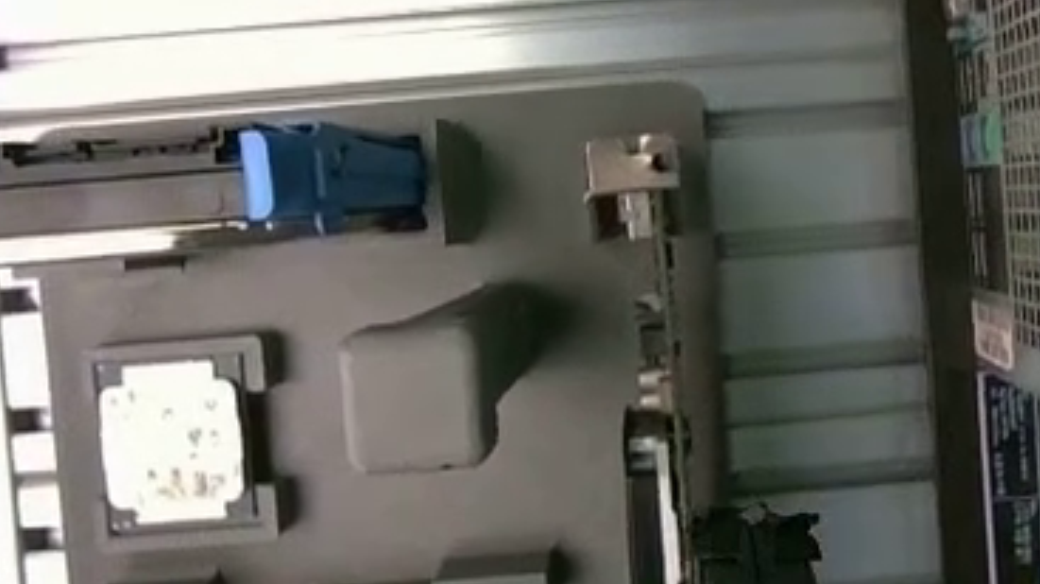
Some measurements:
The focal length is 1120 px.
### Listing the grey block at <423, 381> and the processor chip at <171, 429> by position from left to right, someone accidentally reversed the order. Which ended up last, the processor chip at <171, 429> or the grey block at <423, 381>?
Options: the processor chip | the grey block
the processor chip

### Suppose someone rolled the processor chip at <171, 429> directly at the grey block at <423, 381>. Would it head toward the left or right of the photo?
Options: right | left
right

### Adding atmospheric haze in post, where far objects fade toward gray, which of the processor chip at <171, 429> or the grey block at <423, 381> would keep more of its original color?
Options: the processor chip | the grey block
the grey block

